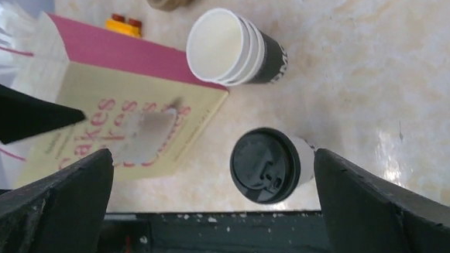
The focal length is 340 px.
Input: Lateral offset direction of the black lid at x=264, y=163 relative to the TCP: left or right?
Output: Right, I think.
